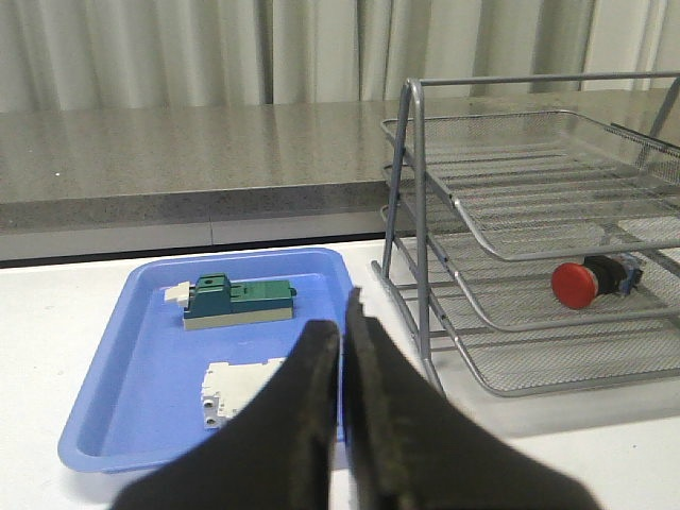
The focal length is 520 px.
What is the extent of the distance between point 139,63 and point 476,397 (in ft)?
3.448

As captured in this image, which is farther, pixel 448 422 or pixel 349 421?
pixel 349 421

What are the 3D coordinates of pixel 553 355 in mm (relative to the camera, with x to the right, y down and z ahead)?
(206, 121, 510)

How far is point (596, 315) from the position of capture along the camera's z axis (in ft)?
1.328

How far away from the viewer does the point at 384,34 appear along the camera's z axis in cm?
122.0

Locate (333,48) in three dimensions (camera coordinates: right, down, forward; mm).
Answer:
(-18, -427, 1218)

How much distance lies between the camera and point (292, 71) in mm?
1248

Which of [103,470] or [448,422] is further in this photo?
[103,470]

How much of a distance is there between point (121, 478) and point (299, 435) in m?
0.405

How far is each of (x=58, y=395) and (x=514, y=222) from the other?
1.461ft

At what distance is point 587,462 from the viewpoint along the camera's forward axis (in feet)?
1.333

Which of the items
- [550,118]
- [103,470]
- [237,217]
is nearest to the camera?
[103,470]

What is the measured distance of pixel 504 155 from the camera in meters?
0.620

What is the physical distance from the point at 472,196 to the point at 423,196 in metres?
0.074

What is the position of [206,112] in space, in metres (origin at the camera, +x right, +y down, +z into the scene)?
(-0.303, -0.270, 1.182)

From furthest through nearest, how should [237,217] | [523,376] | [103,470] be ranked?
[237,217] → [523,376] → [103,470]

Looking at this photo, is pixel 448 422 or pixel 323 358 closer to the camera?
pixel 448 422

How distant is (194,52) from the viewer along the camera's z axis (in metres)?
1.175

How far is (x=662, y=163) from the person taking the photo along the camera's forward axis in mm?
524

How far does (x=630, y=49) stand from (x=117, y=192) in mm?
1245

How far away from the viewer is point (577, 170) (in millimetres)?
571

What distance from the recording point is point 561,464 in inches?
16.05

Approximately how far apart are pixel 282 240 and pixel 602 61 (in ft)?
3.364
